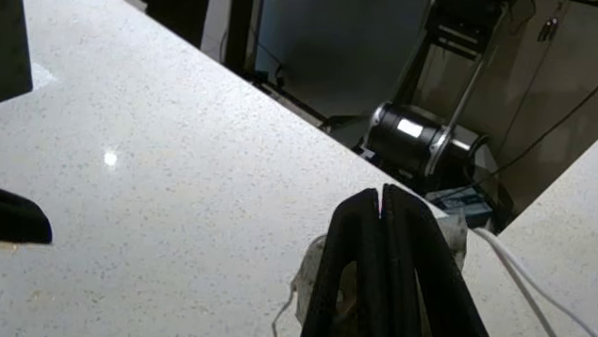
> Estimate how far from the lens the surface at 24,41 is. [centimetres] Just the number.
58.9
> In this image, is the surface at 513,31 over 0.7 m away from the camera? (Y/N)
Y
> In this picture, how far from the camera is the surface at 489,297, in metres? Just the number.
0.501
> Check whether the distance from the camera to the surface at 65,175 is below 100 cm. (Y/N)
Y
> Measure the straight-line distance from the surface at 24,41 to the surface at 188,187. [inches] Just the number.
8.2
